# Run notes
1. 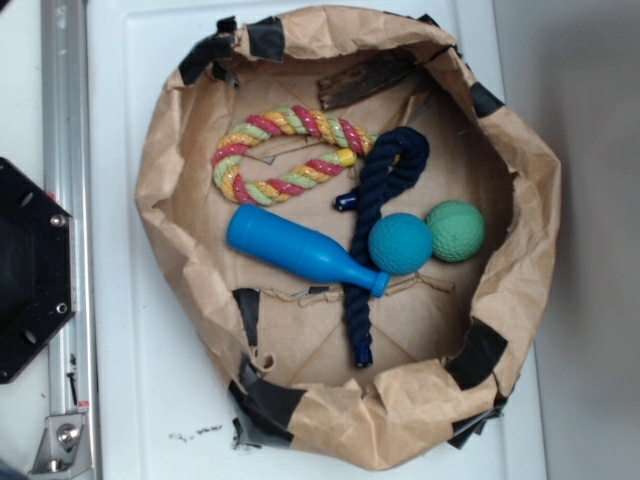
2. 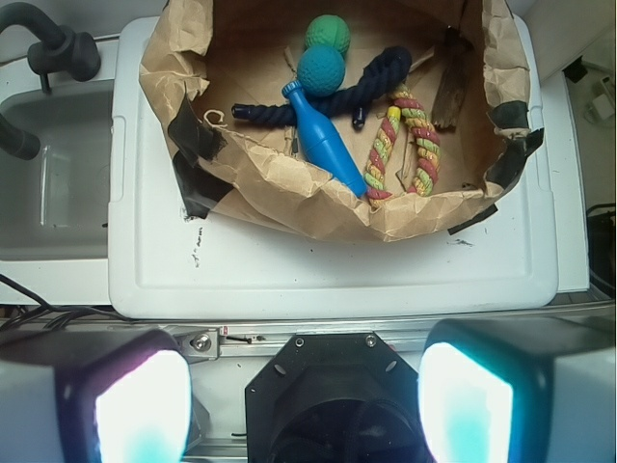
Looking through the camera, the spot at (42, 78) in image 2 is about 331 millimetres away.
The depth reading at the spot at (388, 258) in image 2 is 293 millimetres.
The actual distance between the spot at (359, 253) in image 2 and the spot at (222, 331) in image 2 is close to 146 millimetres.
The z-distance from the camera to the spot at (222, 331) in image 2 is 295 millimetres.
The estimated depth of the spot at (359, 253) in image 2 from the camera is 293 millimetres.
